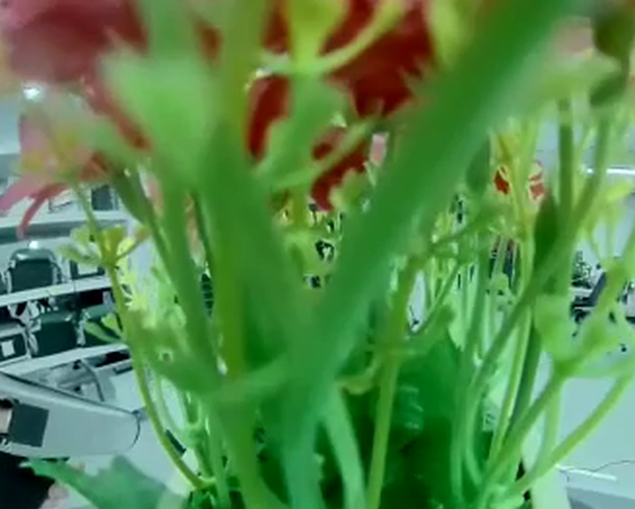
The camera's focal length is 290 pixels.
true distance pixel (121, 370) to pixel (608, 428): 3.17 metres.
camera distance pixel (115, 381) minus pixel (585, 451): 0.82 metres.
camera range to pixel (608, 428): 1.01 metres.
